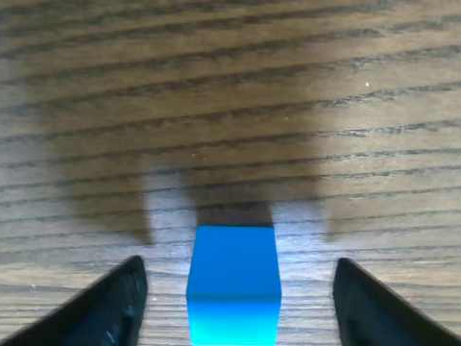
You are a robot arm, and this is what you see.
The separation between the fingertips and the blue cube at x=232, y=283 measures 15 mm.
